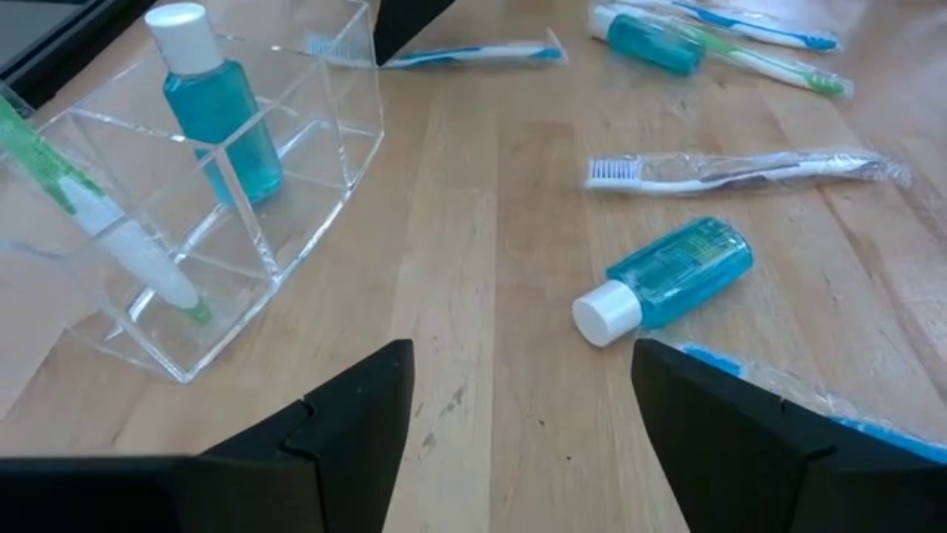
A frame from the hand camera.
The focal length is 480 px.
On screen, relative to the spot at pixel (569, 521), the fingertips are higher.
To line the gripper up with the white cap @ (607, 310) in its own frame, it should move 4.3 cm right and 2.7 cm down.
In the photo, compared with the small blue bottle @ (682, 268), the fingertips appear lower.
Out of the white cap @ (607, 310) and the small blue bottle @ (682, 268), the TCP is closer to the white cap.
